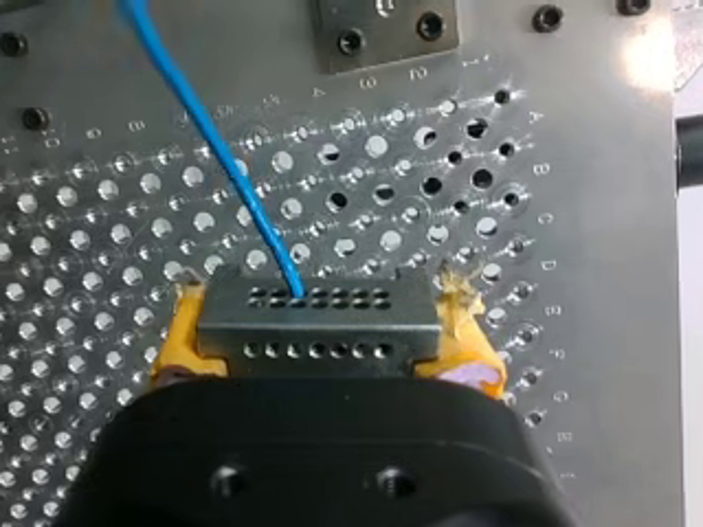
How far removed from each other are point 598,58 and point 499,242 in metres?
0.08

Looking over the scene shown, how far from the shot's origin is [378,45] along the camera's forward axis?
263 mm

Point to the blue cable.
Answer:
(222,148)

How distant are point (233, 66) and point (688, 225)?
21.4 cm

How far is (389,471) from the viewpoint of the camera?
7.5 centimetres

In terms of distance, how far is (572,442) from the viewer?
32.4 cm

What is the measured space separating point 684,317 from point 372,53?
195mm

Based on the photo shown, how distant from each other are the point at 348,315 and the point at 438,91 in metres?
0.18

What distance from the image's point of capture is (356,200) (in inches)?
11.47

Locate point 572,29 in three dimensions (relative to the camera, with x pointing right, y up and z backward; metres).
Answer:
(0.087, 0.092, -0.269)

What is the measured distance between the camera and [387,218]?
0.30 metres

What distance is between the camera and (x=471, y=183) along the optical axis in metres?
0.29

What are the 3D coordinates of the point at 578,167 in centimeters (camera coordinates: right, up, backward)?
(9.5, 4.0, -28.5)

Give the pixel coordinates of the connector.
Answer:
(315, 319)

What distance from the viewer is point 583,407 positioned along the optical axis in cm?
31.8

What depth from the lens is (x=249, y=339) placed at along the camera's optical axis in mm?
117
